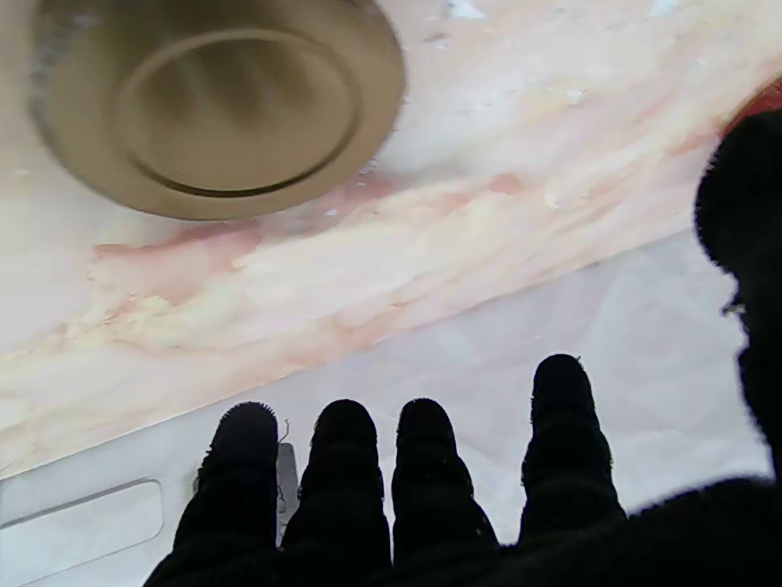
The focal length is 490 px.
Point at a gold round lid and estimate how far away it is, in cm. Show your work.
Location: (216, 103)
Edge pixels: (35, 95), (401, 95)
Apparent span = 401 - 35 = 366 px
Actual span ~ 8.6 cm
Distance = focal length * actual span / apparent span = 490 * 8.6 / 366 = 11.5 cm
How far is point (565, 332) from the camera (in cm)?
52.0
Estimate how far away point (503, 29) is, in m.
0.157
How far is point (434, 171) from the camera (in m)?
0.222
